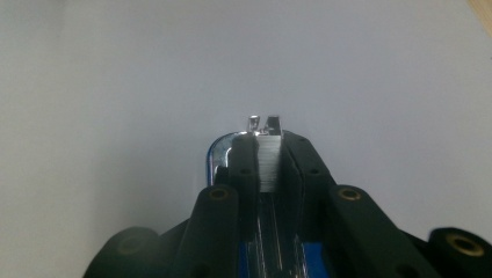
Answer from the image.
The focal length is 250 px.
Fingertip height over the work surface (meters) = 0.037
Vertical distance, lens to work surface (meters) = 0.142
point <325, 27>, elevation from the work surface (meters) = 0.000
